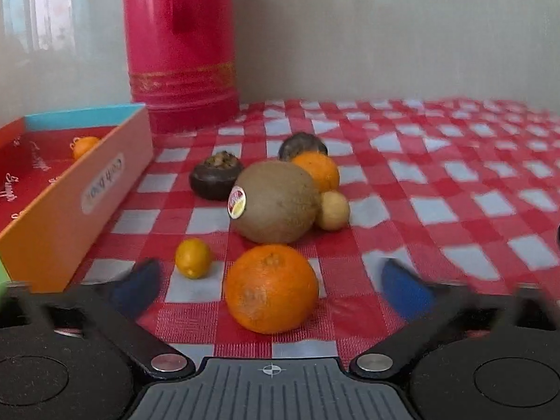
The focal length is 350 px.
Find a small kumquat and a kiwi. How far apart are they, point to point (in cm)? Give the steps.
Small kumquat: pixel (192, 258), depth ≈ 17.8 cm
Kiwi: pixel (275, 201), depth ≈ 19.4 cm
Offset in the image plane ≈ 5.2 cm
Depth offset = 19.4 - 17.8 = 1.6 cm
Straight-line distance = √(offset in the image plane² + depth offset²) = √(5.2² + 1.6²) = 5.4 cm
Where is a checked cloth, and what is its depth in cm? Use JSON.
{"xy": [482, 176], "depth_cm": 27.8}
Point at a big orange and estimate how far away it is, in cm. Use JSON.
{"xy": [270, 289], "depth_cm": 13.7}
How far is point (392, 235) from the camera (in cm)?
21.1
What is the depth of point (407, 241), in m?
0.205
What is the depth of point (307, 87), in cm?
54.1
